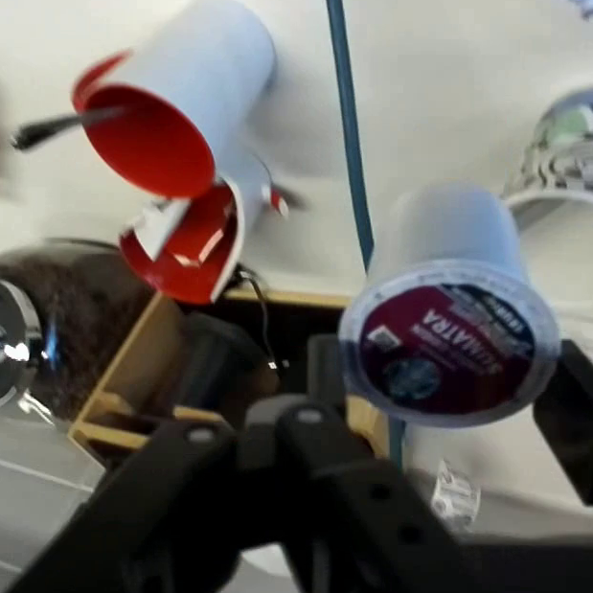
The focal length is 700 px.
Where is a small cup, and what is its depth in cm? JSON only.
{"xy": [580, 150], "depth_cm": 36.2}
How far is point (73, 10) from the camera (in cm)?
51.5
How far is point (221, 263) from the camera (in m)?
0.559
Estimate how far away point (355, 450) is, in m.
0.114
